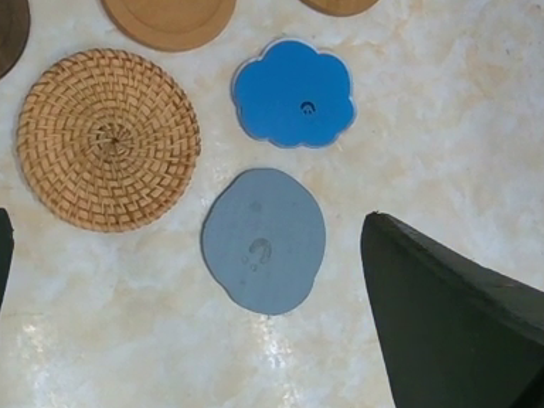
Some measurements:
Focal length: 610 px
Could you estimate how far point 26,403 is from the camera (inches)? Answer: 12.8
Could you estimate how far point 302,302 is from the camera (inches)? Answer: 15.8
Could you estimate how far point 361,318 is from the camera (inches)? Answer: 16.5
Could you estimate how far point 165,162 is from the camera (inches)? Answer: 14.2
